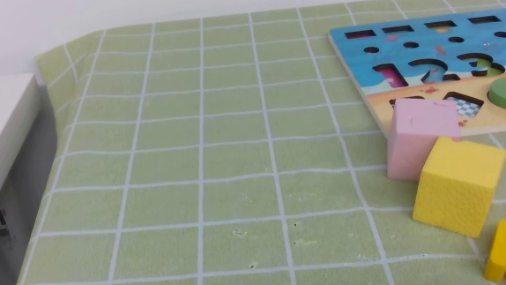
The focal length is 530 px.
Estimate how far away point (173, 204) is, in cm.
33.6
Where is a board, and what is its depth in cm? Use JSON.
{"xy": [450, 56], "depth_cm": 44.4}
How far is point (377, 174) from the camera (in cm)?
34.1
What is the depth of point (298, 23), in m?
0.54
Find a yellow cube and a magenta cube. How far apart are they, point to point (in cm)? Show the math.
Yellow cube: at (462, 172), depth ~ 27.7 cm
Magenta cube: at (420, 120), depth ~ 31.6 cm
Difference across the image ~ 3.4 cm
Depth difference = 31.6 - 27.7 = 3.9 cm
Distance = sqrt(difference across the image**2 + depth difference**2) = sqrt(3.4**2 + 3.9**2) = 5.2 cm
